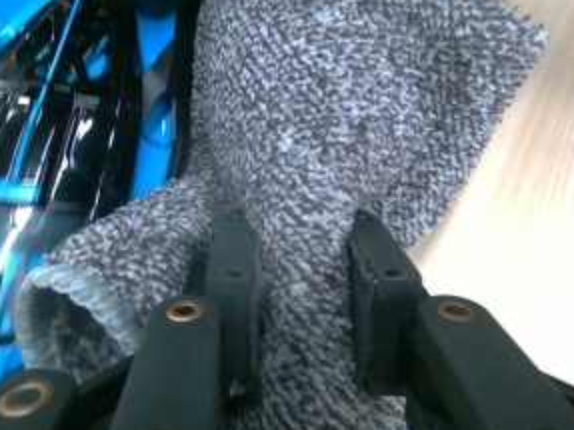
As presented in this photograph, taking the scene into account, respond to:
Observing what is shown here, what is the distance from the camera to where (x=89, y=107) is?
0.345ft

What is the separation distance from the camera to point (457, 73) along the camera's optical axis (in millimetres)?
101

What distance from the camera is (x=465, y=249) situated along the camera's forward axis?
148 millimetres

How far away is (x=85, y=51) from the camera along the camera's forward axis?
0.11 metres

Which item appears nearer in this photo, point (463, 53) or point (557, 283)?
point (463, 53)

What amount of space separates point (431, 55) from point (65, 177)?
0.09m

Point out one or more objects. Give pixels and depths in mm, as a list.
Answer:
- grey knitted cloth (331, 107): 92 mm

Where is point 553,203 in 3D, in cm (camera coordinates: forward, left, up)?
(16.1, -9.4, 0.4)

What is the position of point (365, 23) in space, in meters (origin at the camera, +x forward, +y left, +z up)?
(0.097, -0.017, 0.042)

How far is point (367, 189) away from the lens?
0.314 feet

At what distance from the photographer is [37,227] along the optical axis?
9.5cm

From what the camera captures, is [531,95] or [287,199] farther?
[531,95]

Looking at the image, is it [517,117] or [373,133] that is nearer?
[373,133]

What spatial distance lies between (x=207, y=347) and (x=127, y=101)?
0.256 ft

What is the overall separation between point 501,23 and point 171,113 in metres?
0.08

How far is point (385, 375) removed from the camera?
76mm

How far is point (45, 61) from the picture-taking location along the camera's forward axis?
10.7cm

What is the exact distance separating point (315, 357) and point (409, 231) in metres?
0.04
